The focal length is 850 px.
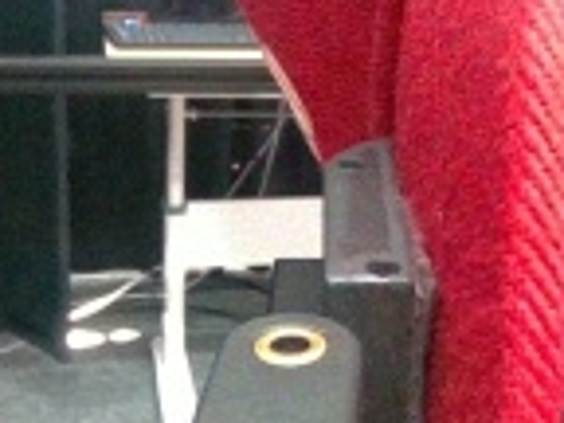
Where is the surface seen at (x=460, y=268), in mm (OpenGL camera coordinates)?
(17, -5, -81)

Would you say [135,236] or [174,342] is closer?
[174,342]

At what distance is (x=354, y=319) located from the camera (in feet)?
0.272

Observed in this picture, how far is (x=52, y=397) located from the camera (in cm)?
167.3

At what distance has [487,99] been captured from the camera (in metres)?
0.077

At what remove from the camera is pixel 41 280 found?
5.215 feet

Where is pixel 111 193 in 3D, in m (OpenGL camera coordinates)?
(-0.392, 0.042, -2.012)

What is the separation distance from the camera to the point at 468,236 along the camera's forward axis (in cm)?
8.0

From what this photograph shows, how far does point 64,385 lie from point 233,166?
549 millimetres

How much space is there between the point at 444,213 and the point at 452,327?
0.037 ft

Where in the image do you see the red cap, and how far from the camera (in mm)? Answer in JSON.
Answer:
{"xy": [491, 107], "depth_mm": 77}

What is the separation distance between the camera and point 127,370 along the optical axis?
1770 mm

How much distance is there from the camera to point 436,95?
8.5 cm

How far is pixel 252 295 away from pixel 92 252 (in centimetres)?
39.3

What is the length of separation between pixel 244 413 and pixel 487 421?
23mm

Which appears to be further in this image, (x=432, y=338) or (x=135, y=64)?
(x=135, y=64)

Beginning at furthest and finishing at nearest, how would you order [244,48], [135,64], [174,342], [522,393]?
[174,342] > [244,48] > [135,64] > [522,393]

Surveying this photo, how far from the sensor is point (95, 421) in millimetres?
1606
